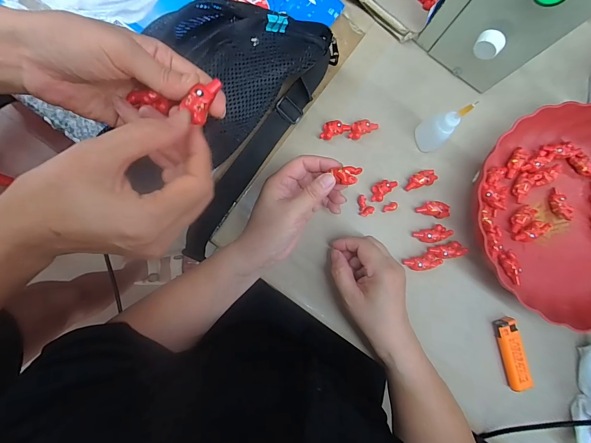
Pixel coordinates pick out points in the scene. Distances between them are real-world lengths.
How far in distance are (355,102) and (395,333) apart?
265mm

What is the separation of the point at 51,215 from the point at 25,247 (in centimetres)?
3.0

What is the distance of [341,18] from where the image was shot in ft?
1.236

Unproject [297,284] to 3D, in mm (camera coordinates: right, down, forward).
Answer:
(3, 73, 357)

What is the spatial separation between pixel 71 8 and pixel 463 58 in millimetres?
452

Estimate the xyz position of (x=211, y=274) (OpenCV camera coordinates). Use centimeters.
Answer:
(-8.5, 5.3, 31.2)

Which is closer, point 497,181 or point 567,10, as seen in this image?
point 567,10

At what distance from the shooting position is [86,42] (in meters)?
0.187

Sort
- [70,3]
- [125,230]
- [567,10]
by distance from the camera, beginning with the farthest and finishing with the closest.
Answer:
[70,3], [567,10], [125,230]

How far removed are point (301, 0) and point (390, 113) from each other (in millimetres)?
174

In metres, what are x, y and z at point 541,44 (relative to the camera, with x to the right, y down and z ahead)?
(0.238, -0.171, 0.298)

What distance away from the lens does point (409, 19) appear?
0.367m

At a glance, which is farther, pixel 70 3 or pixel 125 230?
pixel 70 3

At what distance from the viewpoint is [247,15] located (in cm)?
27.7

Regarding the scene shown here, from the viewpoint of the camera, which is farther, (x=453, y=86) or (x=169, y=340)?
(x=453, y=86)

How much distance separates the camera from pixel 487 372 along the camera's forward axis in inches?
14.23

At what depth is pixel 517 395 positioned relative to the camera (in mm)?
354

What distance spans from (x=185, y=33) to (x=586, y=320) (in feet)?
1.646

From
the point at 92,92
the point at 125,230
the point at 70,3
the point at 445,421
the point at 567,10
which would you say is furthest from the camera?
the point at 70,3

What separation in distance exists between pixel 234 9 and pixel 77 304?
573 mm

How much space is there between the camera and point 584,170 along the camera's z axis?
1.233ft

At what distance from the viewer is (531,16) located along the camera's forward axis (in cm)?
28.4

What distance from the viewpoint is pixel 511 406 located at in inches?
14.01
